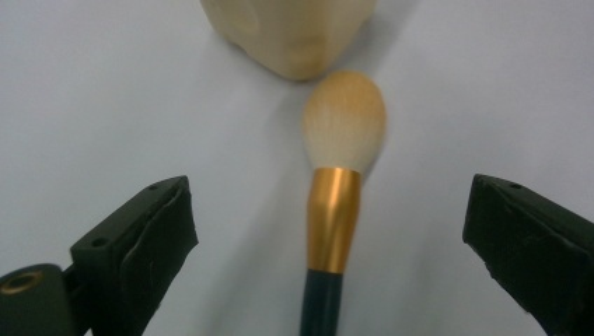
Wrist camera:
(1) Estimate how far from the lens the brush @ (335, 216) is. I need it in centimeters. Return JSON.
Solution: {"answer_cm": 13.2}
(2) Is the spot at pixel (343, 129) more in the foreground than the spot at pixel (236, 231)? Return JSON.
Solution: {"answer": true}
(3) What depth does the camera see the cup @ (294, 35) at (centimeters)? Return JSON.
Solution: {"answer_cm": 13.6}
